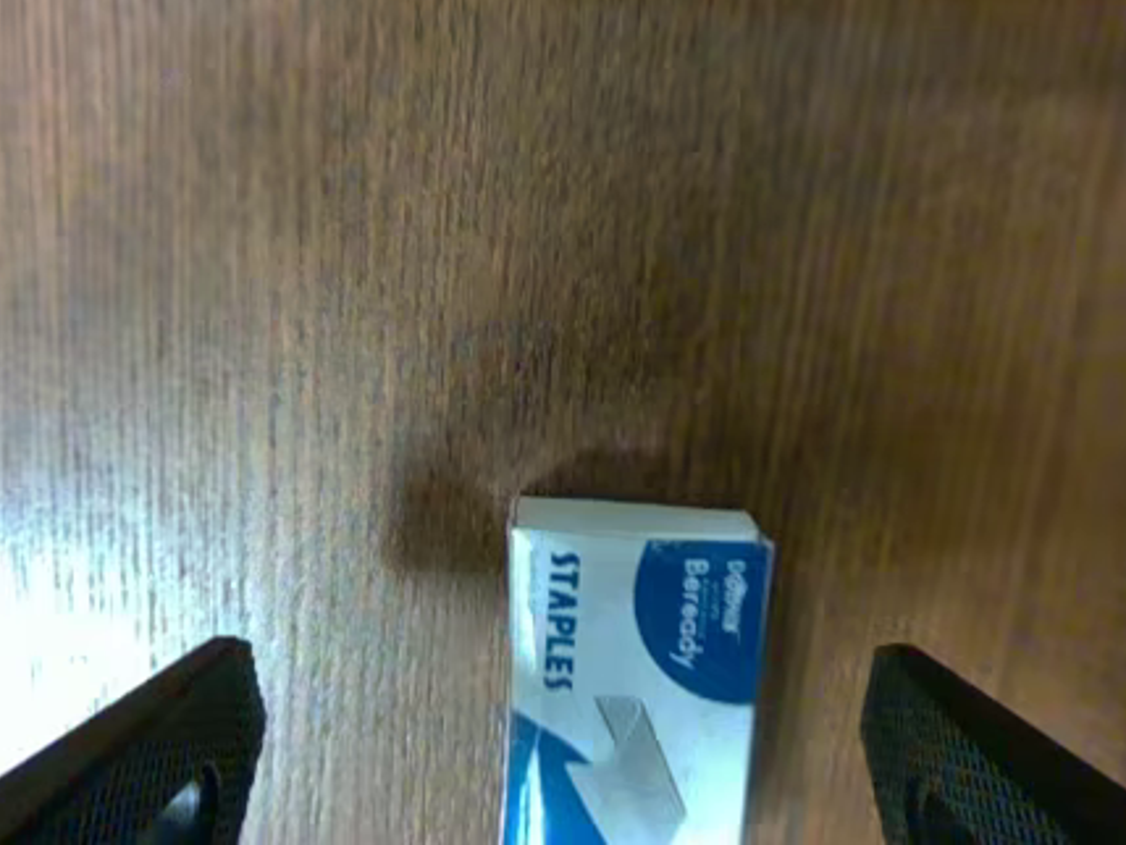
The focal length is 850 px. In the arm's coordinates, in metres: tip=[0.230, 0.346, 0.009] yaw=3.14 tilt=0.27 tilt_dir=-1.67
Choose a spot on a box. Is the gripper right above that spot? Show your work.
Box: pixel (639, 578)
Where the gripper would land: (561, 654)
Offset right in the image ≈ 0.009 m
Offset up in the image ≈ 0.010 m
Image right, in the arm's axes = (cos(yaw), sin(yaw)) = (cos(3.14), sin(3.14)) = (-1.000, 0.002)
Image up, in the arm's axes = (-sin(yaw), cos(yaw)) = (-0.002, -1.000)
Move = offset right × image right + offset up × image up = 0.009 × (-1.000, 0.002) + 0.010 × (-0.002, -1.000) = (-0.009, -0.010) m
Goal = tip + move = (0.230, 0.346) + (-0.009, -0.010) = (0.221, 0.336) m
Distance to move = √((-0.009)² + (-0.010)²) = 0.013 m
Lined up (within 0.02 m)? 0.013 < 0.02, so yes
